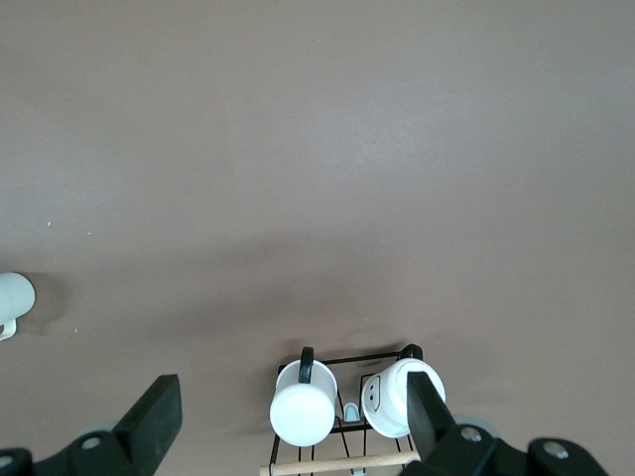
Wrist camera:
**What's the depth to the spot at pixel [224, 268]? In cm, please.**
63.7 cm, roughly.

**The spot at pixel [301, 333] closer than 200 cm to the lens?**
yes

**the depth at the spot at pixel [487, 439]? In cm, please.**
It's about 10.1 cm away.

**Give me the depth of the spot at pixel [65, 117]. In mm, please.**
I'd say 603 mm.

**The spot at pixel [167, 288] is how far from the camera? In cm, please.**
Somewhere near 64.4 cm.

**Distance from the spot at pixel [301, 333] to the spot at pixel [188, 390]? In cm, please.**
22.7 cm

